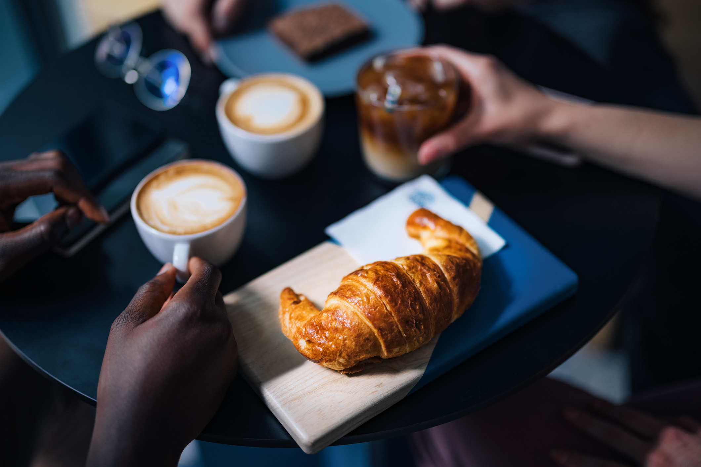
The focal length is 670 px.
The spot at <608, 96> is at a depth of 690 mm.
The camera sees the smartphone at <106, 166> at a depth of 576 mm.
Of the croissant and the glass of iced coffee at <403, 110>, the camera is farther from the glass of iced coffee.
The white coffee cup at <197, 241> lies at a distance from the croissant at <389, 301> of about 151 mm.
In camera coordinates, the white coffee cup at <197, 241> has a depth of 489 mm.
